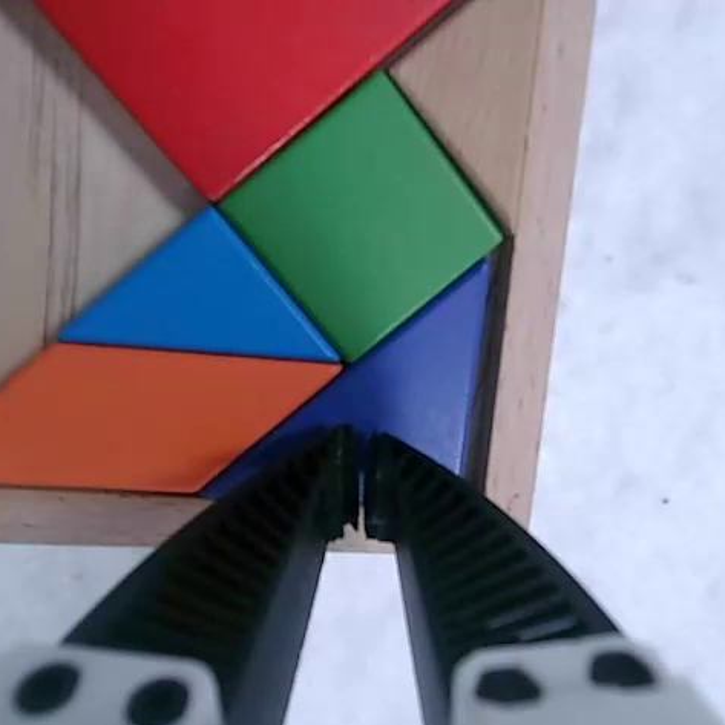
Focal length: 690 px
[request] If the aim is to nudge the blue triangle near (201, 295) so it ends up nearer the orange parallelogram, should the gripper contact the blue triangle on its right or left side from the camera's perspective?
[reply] Right.
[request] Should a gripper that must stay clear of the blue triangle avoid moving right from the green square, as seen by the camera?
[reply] No.
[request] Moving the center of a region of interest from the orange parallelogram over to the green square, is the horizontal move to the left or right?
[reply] Right.
